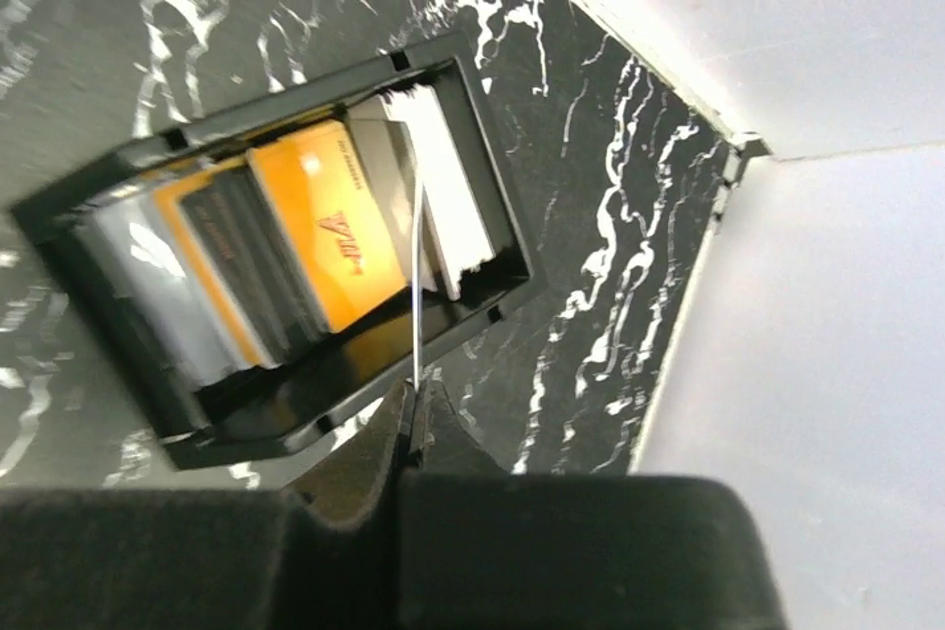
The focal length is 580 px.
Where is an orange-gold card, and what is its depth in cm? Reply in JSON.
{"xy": [306, 169], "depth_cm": 26.7}
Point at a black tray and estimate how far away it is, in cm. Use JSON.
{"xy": [256, 417], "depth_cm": 23.9}
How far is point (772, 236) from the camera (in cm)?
46.5
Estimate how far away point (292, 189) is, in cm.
26.3
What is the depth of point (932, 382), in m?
0.34
